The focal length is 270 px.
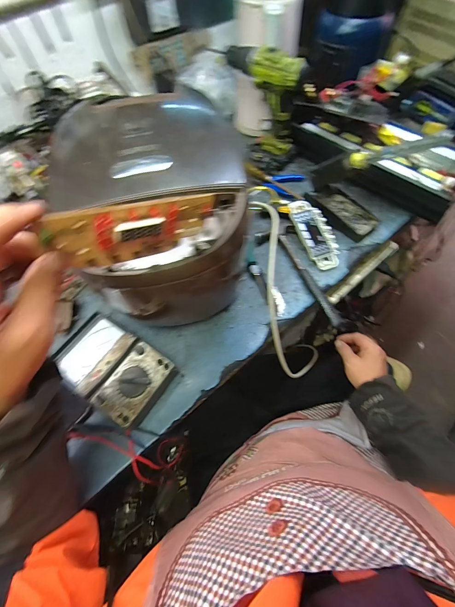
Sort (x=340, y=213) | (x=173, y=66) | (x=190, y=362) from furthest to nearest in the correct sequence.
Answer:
(x=173, y=66) → (x=340, y=213) → (x=190, y=362)

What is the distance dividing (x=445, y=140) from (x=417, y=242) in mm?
967

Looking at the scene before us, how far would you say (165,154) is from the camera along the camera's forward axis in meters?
0.324

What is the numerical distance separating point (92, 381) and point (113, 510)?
0.854m

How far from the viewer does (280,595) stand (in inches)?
6.55

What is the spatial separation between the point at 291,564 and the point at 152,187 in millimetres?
355

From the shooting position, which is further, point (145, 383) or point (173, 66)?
point (173, 66)

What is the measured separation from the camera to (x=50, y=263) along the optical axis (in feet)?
0.689

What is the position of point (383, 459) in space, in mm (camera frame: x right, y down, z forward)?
(271, 271, 473)

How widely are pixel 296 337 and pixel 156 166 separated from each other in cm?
87.2

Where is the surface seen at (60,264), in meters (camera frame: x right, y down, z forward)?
(-0.133, -0.031, 0.216)

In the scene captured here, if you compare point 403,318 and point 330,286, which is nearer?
point 330,286

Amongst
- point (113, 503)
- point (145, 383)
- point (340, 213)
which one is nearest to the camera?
point (145, 383)

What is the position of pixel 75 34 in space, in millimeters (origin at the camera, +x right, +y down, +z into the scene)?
(-371, -655, 661)

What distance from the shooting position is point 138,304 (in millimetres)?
419

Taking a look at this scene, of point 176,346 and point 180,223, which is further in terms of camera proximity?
point 176,346

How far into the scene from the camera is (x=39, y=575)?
24.8 centimetres

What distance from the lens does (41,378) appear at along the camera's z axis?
249mm

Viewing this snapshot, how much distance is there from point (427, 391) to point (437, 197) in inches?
40.06

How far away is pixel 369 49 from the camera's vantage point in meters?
0.693

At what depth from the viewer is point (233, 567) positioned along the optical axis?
19.6 cm

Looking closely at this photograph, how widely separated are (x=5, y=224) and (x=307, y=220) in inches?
19.99

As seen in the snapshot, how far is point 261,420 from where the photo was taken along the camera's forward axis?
0.590 meters
